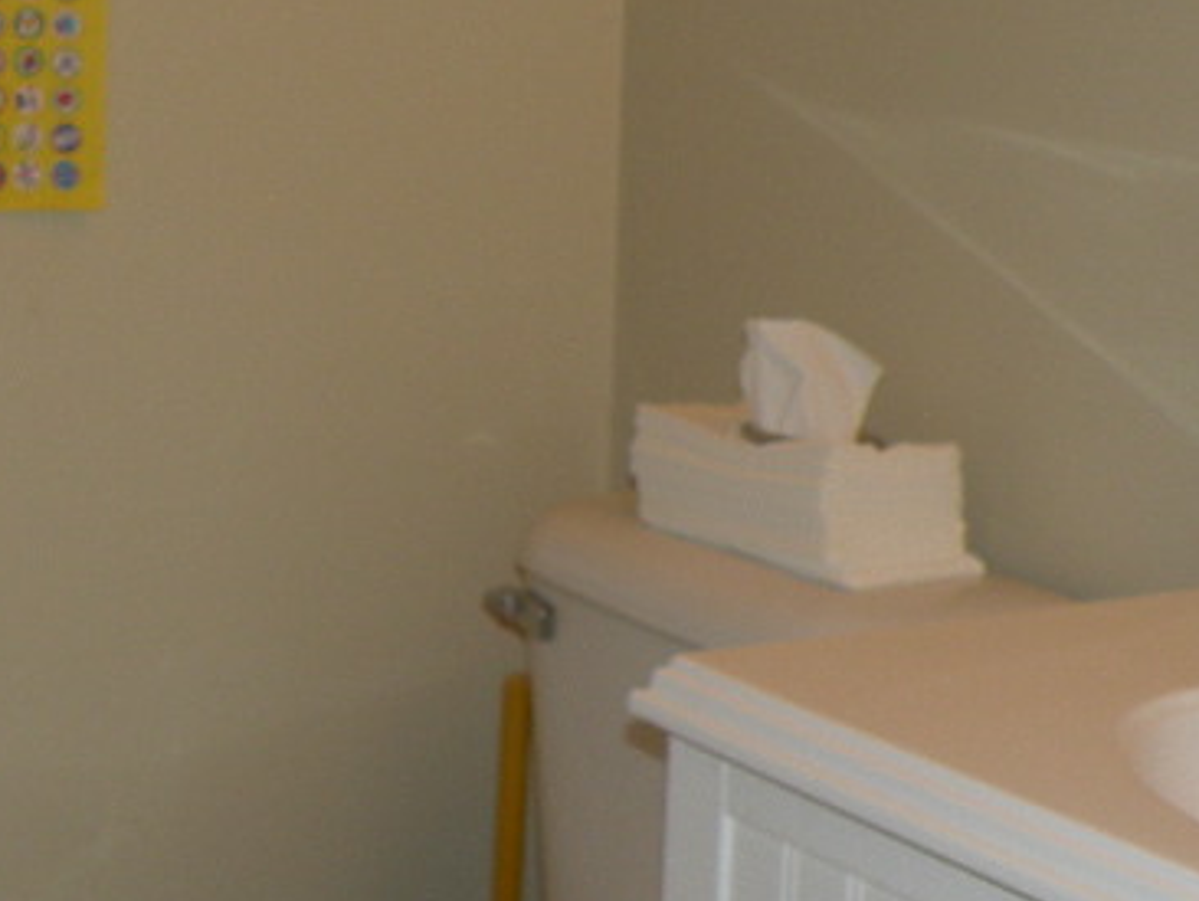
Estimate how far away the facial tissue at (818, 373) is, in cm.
182.0
